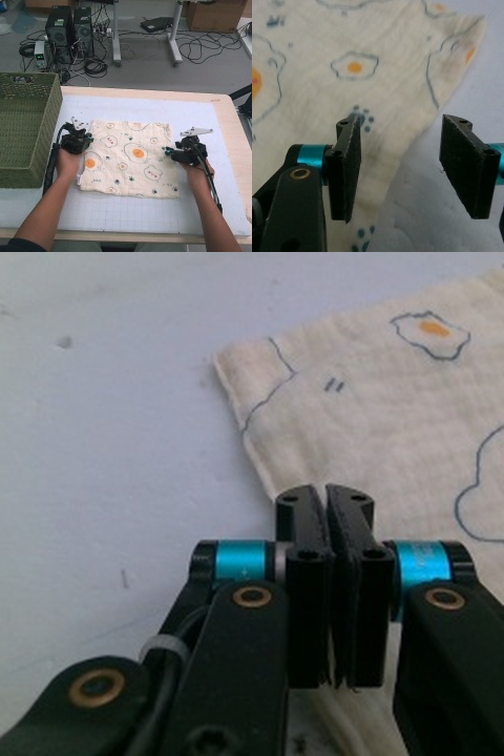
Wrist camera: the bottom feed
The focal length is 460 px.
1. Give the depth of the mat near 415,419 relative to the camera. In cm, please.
14.2 cm
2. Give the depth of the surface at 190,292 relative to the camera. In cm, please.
18.7 cm
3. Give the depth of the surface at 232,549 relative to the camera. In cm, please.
8.3 cm
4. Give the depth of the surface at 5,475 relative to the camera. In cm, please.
14.2 cm
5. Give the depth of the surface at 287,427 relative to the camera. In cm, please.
14.2 cm
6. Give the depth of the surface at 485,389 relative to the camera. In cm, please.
14.6 cm
